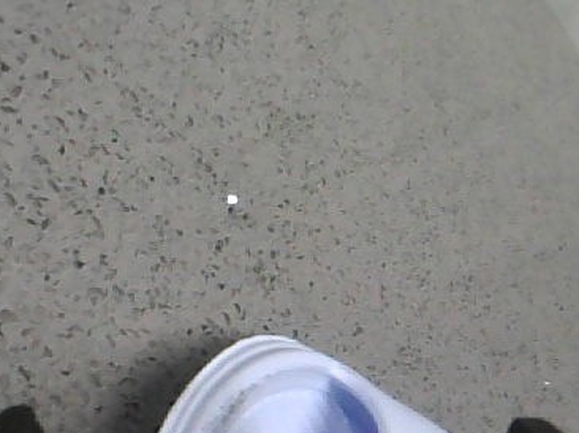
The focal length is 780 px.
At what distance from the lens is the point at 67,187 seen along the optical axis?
0.599 feet

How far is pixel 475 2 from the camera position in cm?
43.4

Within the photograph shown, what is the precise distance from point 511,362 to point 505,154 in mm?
117

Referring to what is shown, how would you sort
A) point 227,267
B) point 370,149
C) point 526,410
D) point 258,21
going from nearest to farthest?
point 227,267, point 258,21, point 370,149, point 526,410

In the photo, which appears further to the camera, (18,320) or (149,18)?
(149,18)

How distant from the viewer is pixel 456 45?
0.393 meters

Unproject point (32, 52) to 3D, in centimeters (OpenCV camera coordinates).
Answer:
(-6.2, -3.9, 18.8)

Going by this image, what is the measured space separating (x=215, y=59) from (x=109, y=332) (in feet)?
0.329

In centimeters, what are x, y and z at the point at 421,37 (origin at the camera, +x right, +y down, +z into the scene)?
(6.1, -8.2, 36.4)

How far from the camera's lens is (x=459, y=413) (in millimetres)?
280

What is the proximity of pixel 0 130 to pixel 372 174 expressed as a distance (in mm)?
150

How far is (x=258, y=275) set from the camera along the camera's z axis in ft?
0.732

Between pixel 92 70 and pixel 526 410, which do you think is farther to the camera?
pixel 526 410

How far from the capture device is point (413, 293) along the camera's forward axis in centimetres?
28.5

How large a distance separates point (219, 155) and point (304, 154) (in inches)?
1.67

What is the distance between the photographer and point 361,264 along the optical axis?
265mm

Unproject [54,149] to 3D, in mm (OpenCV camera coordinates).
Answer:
(-55, -16, 184)

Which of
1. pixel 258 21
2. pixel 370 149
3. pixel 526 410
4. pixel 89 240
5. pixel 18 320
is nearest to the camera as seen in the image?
pixel 18 320

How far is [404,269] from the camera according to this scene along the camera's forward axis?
0.285 m

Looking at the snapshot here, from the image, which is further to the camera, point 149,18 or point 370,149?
point 370,149

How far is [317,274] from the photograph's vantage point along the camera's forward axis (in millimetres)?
245

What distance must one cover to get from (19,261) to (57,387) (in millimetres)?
28

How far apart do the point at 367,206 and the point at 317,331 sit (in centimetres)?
6.3
